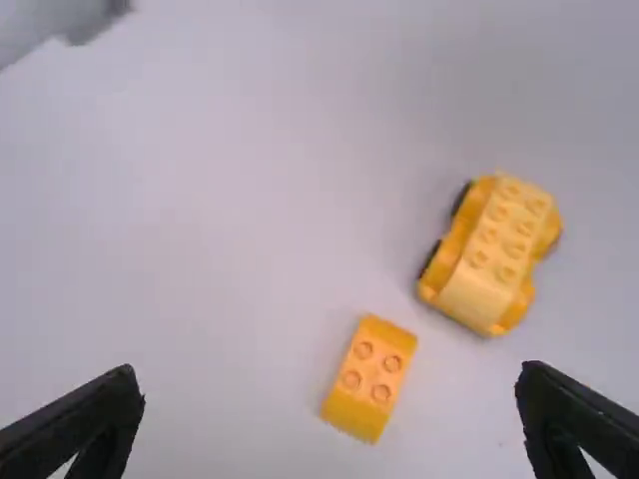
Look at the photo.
would 200 millimeters of forward travel leave the gripper short of the yellow block seen at (357,406)
Nope
Estimate the sideways and vertical offset of the yellow block seen at (357,406) from the gripper's line of sight. I need it in mm.
Right 14 millimeters / down 86 millimeters
